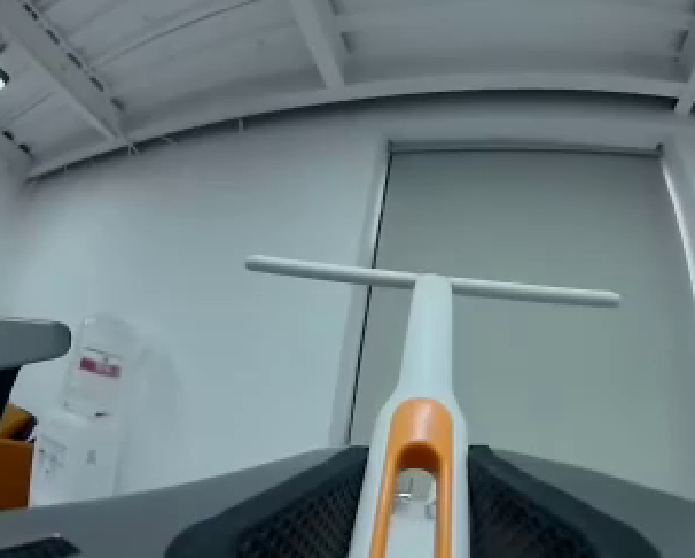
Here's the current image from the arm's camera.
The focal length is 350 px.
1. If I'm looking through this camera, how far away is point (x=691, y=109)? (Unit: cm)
119.7
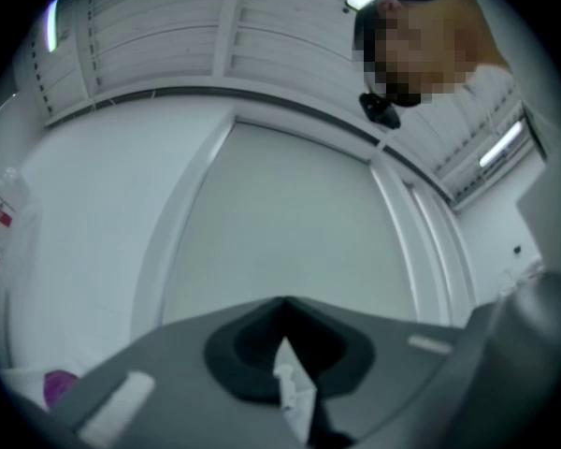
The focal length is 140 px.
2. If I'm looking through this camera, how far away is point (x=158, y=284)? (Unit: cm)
38.1
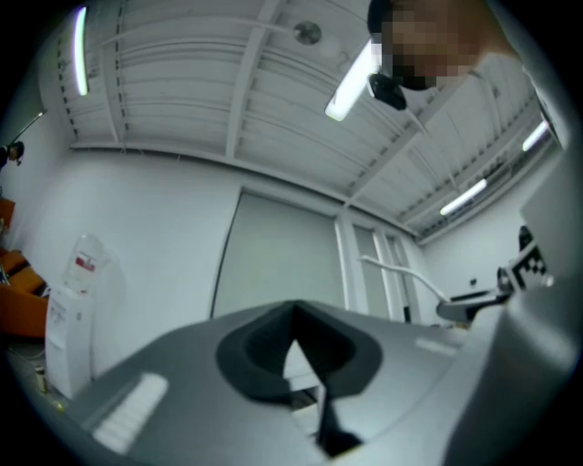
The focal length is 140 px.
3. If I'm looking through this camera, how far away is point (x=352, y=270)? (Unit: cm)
167.7
